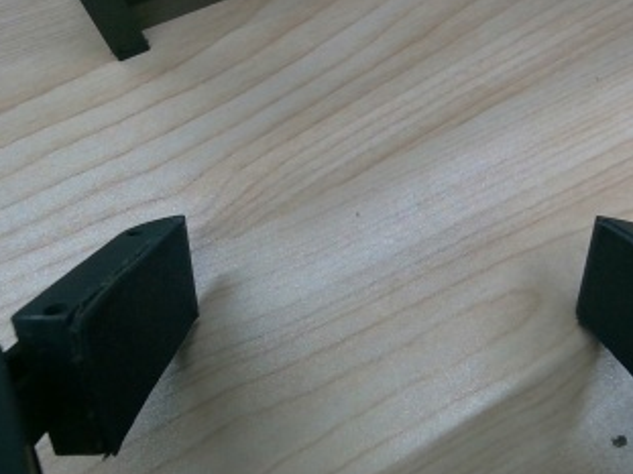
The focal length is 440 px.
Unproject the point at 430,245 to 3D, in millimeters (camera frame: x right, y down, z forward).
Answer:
(27, 2, 103)

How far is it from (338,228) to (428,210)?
0.023 meters

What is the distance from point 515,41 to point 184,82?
10.0cm

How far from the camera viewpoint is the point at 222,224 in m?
0.109

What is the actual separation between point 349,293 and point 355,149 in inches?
1.57

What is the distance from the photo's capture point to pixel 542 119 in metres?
0.117

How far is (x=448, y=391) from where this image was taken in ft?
0.293

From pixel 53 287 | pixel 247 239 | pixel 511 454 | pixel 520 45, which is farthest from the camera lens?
pixel 520 45

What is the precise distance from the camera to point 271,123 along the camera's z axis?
0.399 ft

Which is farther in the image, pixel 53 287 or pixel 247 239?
pixel 247 239

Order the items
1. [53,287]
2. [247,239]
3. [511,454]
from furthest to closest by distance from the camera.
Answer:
[247,239], [511,454], [53,287]

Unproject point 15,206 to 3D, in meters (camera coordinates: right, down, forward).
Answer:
(-0.075, -0.008, 0.115)

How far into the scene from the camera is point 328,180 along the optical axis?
0.113 metres

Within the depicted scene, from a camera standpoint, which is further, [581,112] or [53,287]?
[581,112]

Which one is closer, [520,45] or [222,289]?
[222,289]

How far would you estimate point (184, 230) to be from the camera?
8.4 centimetres

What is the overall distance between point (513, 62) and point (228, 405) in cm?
12.0

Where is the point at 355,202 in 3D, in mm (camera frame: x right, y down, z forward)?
(10, -9, 110)

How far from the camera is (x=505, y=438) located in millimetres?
85

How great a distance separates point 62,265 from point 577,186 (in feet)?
0.418

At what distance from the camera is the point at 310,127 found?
12.0 cm

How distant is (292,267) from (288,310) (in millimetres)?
10

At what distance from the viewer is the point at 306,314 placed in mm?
98
